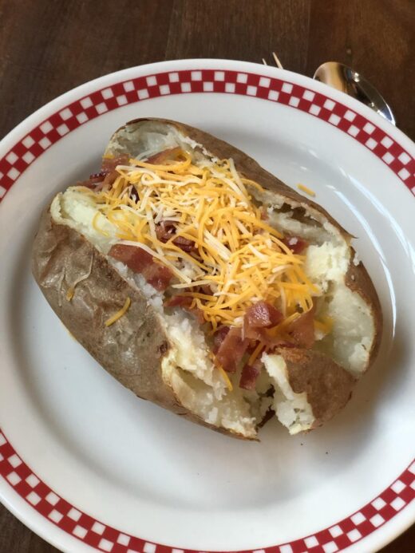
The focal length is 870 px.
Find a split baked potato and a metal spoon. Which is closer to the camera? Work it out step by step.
Split baked potato: at (207, 282), depth ≈ 37.4 cm
Metal spoon: at (353, 87), depth ≈ 47.9 cm
Depths: 37.4 < 47.9
Answer: split baked potato
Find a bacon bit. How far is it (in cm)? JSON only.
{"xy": [143, 265], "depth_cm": 38.1}
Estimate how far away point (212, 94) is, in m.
0.45
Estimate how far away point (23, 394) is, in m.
0.41
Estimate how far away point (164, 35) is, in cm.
49.3
